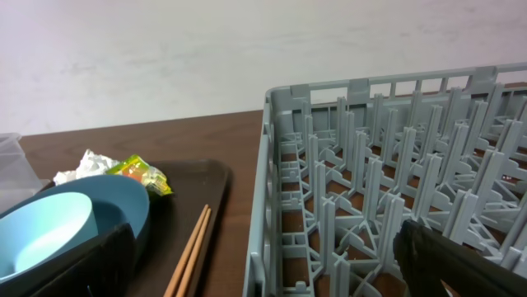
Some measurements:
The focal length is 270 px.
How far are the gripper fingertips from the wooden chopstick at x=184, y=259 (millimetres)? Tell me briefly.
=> From the fingertips, the distance to the wooden chopstick at x=184, y=259 comes to 215 mm.
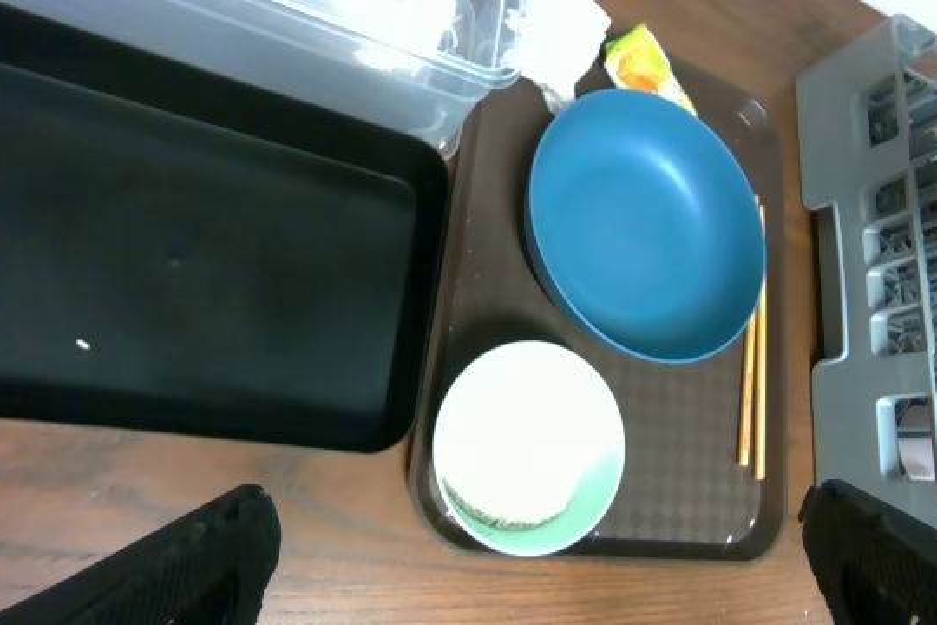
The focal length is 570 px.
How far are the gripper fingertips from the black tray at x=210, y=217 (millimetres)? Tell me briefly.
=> From the fingertips, the distance to the black tray at x=210, y=217 comes to 298 mm.
